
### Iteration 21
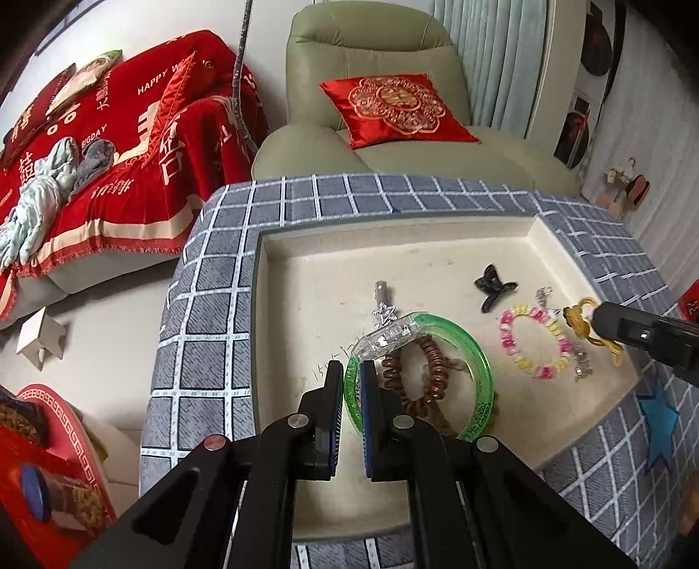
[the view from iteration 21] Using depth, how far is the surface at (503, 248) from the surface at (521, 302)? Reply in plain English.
The distance of the surface at (503, 248) from the surface at (521, 302) is about 2.8 in.

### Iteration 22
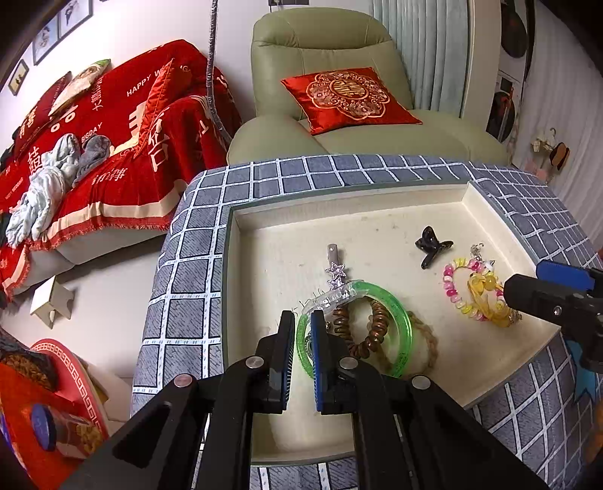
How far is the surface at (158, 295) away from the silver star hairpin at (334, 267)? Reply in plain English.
The distance separating the surface at (158, 295) and the silver star hairpin at (334, 267) is roughly 6.6 in.
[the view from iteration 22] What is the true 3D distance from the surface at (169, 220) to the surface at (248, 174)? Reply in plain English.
A straight line from the surface at (169, 220) to the surface at (248, 174) would be 20.8 in long.
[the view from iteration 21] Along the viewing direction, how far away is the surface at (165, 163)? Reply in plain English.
The picture puts the surface at (165, 163) at a depth of 19.8 in.

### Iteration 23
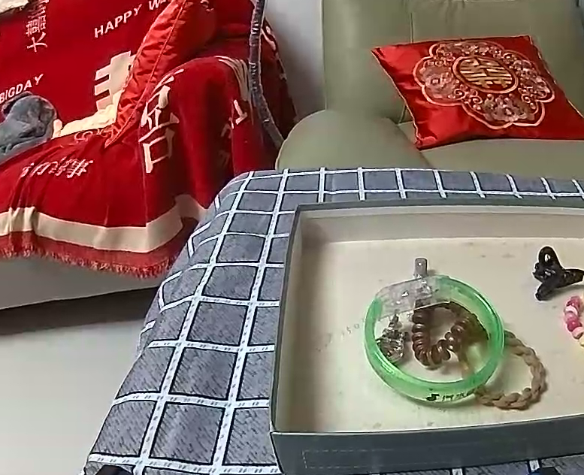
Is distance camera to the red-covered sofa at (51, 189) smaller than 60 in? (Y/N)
Y
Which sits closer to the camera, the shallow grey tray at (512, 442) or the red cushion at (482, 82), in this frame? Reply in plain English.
Of the shallow grey tray at (512, 442) and the red cushion at (482, 82), the shallower in depth is the shallow grey tray.

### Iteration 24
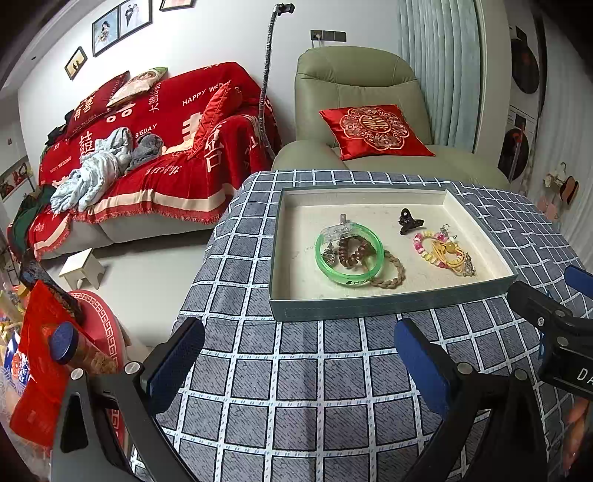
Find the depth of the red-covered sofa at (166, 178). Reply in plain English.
The red-covered sofa at (166, 178) appears at a camera distance of 33.5 in.
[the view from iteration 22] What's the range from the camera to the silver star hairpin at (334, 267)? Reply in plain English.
The distance from the camera to the silver star hairpin at (334, 267) comes out to 7.4 in.
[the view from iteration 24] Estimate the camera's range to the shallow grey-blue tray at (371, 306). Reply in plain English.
The distance from the camera to the shallow grey-blue tray at (371, 306) comes out to 7.6 in.
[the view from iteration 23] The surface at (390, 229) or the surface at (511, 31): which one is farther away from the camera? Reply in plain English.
Given the surface at (390, 229) and the surface at (511, 31), the farther one from the lens is the surface at (511, 31).
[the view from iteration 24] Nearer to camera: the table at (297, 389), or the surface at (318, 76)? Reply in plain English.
Looking at the table at (297, 389) and the surface at (318, 76), what sits nearer the lens is the table at (297, 389).
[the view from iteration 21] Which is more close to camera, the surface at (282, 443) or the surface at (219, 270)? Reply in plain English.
Weighing the surface at (282, 443) against the surface at (219, 270) for camera distance, the nearer is the surface at (282, 443).
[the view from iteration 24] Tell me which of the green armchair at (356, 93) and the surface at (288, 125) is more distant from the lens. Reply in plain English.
Comparing the green armchair at (356, 93) with the surface at (288, 125), the object at greater depth is the surface at (288, 125).
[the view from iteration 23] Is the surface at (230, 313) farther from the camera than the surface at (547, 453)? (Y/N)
Y
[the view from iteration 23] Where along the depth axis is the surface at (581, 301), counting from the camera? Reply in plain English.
The camera sees the surface at (581, 301) at a depth of 10.3 in.
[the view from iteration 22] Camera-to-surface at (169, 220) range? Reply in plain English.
The camera sees the surface at (169, 220) at a depth of 27.0 in.
